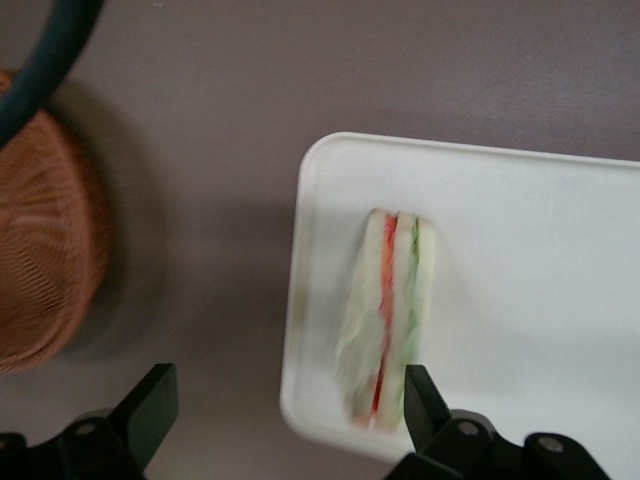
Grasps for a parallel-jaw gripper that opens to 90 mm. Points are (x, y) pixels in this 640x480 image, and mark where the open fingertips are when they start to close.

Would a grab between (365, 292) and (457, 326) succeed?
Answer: No

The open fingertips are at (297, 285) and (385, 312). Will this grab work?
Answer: No

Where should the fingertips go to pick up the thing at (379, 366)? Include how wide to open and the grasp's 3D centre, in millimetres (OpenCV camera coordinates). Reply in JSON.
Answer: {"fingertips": [[333, 303], [436, 332]], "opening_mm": 85, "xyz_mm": [49, 58, 313]}

